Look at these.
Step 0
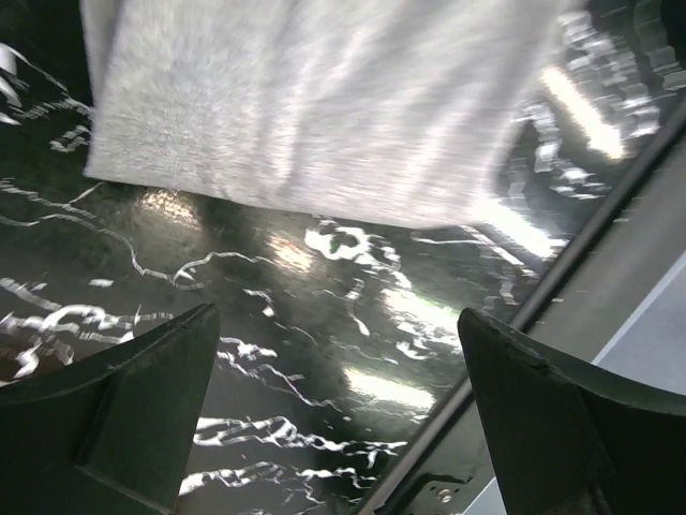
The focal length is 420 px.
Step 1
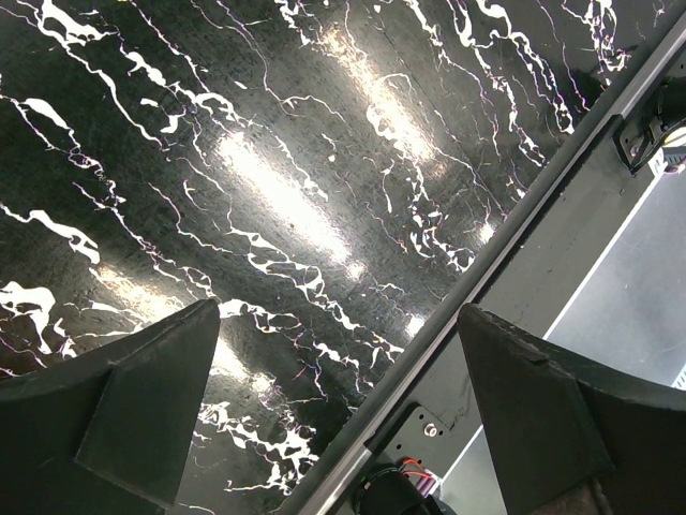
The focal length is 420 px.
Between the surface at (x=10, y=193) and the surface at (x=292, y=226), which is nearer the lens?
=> surface at (x=10, y=193)
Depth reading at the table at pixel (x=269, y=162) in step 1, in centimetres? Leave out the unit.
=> 34.7
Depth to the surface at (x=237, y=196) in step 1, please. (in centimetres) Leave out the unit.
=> 34.1
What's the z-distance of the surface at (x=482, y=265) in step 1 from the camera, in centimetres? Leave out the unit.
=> 47.2
